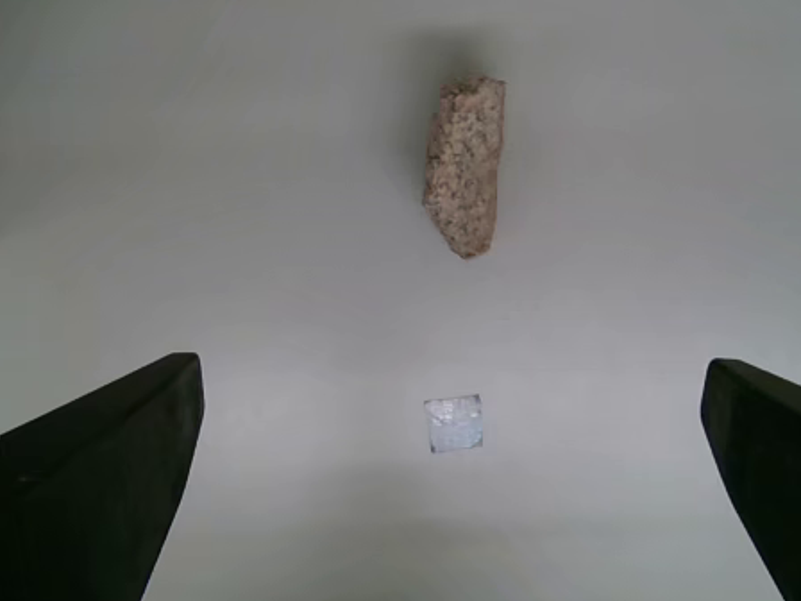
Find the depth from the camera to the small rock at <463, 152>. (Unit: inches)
9.1 inches.
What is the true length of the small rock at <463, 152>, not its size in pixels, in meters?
0.061 meters.
